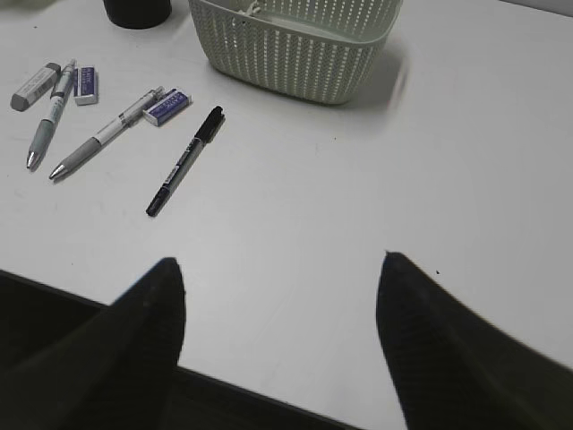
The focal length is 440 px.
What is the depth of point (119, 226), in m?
0.367
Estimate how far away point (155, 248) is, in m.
0.358
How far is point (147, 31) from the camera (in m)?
0.511
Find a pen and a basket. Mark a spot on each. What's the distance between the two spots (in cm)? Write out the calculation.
Pen: at (206, 133), depth ≈ 42.1 cm
Basket: at (311, 49), depth ≈ 39.9 cm
Offset in the image plane ≈ 12.3 cm
Depth offset = 42.1 - 39.9 = 2.2 cm
Straight-line distance = sqrt(offset in the image plane^2 + depth offset^2) = sqrt(12.3^2 + 2.2^2) = 12.5 cm
